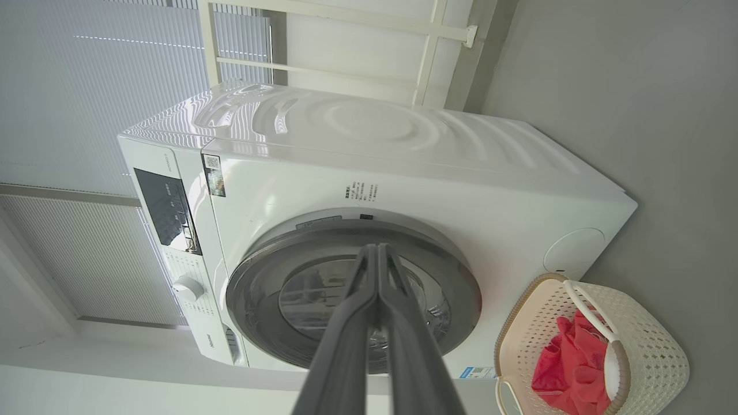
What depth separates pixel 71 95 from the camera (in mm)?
696

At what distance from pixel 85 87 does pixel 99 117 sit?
75mm

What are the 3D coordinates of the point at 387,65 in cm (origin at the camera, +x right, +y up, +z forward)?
(5.0, 39.3, 67.2)

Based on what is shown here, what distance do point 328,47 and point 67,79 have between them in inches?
26.50

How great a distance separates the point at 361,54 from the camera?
0.665 meters

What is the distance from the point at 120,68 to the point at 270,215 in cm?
77.4

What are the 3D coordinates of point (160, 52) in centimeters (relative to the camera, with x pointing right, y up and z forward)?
(-47.9, 41.5, 64.1)

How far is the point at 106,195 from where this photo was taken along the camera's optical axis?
0.857 m

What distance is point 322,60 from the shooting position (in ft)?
2.200

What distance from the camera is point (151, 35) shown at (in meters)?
0.622

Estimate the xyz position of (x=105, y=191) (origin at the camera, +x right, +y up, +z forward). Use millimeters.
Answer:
(-808, 120, 857)

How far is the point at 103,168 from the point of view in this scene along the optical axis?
2.645 ft

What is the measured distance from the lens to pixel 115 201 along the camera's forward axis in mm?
872

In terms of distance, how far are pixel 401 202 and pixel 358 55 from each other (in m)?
0.606

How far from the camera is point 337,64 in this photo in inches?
26.46

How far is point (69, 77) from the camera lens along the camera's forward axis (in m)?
0.681
